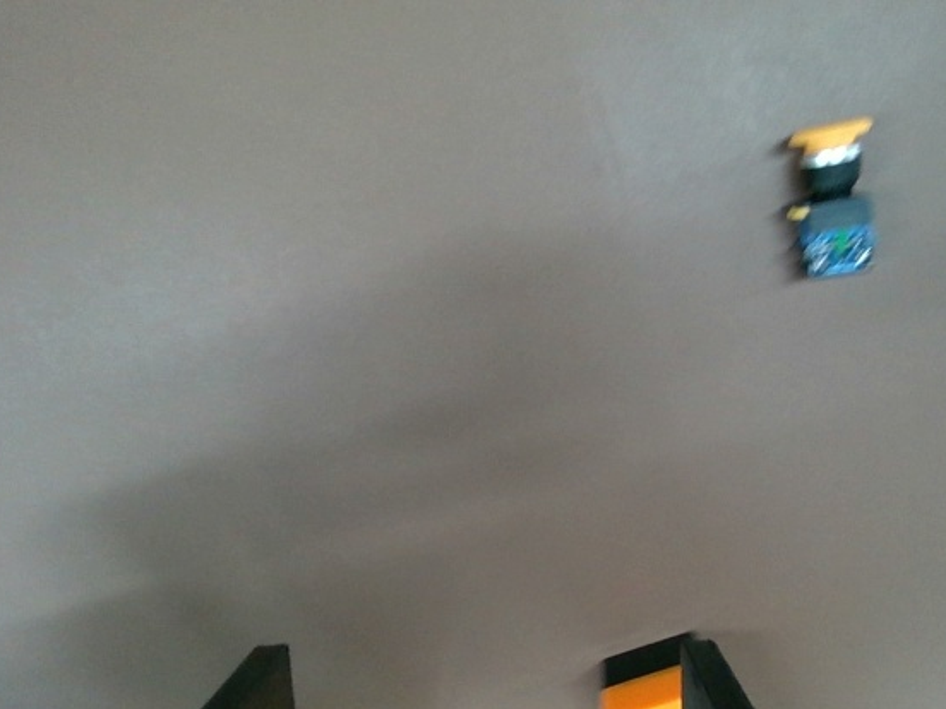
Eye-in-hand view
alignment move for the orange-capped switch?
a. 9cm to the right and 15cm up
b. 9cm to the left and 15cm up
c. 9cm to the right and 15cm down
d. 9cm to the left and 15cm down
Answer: c.
